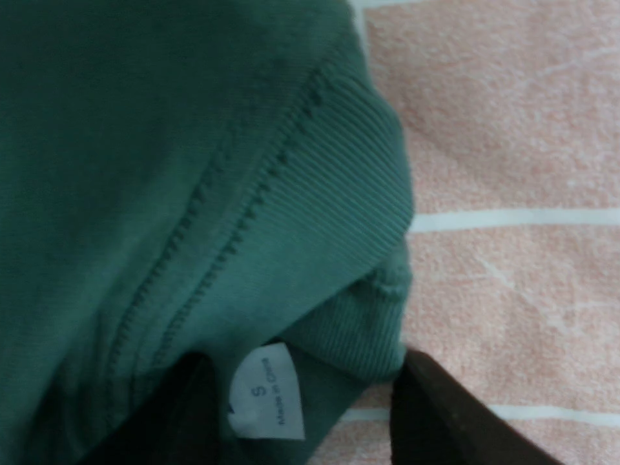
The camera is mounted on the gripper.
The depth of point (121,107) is 0.102m.
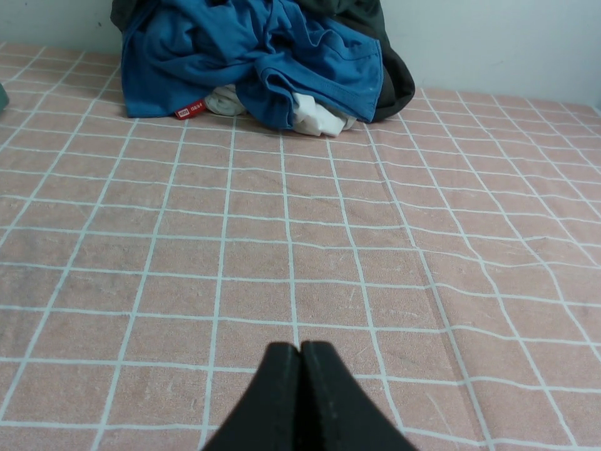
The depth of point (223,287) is 0.369m.
